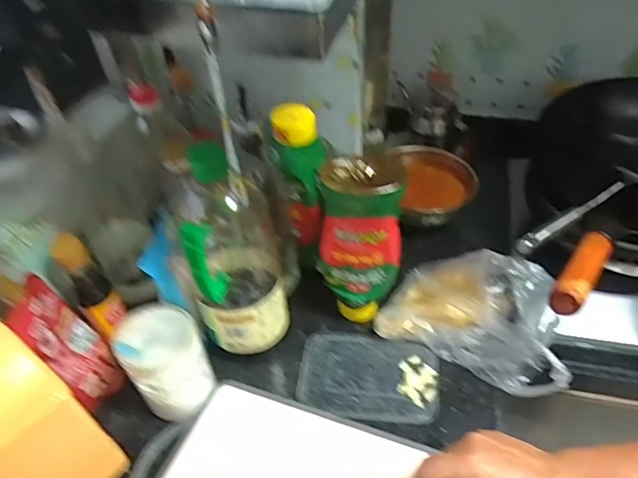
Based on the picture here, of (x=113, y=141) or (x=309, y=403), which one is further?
(x=113, y=141)

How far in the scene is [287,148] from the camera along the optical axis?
2.110 feet

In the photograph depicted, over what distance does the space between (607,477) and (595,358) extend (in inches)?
12.40

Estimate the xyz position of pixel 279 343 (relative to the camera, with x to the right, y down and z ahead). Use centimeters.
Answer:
(-5.2, 14.1, 65.0)

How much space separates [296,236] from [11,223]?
33.9 cm

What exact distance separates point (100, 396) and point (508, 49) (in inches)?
33.68

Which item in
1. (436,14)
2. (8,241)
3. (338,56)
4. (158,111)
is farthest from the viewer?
(436,14)

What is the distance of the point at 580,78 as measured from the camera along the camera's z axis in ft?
2.95

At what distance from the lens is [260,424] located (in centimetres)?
55.8

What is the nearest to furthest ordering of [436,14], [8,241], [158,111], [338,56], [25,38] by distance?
[25,38] < [8,241] < [158,111] < [338,56] < [436,14]

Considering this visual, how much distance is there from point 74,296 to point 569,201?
2.110 ft

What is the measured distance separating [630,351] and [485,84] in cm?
55.4

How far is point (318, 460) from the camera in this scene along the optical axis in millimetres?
535

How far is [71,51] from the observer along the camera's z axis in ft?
1.11

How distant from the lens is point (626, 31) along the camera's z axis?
80.8 cm

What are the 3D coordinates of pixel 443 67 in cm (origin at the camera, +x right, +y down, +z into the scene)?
(23.8, -32.3, 94.7)

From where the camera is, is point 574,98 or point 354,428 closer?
point 354,428

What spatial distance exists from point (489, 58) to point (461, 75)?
57 mm

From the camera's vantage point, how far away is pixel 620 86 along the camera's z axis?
0.74 meters

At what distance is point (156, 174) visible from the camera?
0.70 meters

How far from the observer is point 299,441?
545mm

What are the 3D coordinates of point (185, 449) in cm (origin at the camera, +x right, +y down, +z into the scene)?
(-15.1, 23.9, 54.6)
